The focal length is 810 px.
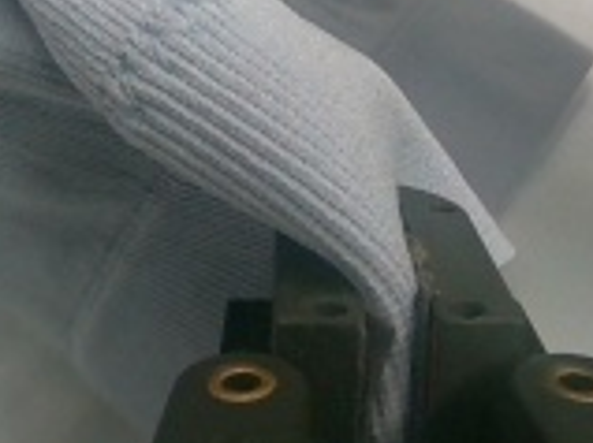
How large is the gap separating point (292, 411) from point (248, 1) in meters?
0.050

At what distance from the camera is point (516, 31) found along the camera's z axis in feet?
0.879

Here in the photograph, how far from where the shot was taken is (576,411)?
69 millimetres

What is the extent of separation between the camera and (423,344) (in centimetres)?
8.6

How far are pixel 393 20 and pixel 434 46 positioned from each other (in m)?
0.015

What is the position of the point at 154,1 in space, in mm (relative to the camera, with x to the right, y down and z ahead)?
(-16, -25, 93)

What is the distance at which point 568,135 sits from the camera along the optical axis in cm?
25.8

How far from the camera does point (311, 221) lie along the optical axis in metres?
0.091

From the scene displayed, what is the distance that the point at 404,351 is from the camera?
0.290 feet

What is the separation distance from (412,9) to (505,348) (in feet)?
0.650

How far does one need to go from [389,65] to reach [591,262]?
8.3cm

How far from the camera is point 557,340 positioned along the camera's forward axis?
218 millimetres

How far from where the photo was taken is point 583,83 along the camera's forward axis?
0.272m

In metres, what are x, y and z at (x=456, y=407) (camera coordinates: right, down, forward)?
(0.016, 0.019, 0.081)

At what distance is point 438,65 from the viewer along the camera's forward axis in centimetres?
25.1

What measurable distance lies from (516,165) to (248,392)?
184mm

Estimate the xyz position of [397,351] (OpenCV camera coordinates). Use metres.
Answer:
(0.011, 0.014, 0.088)
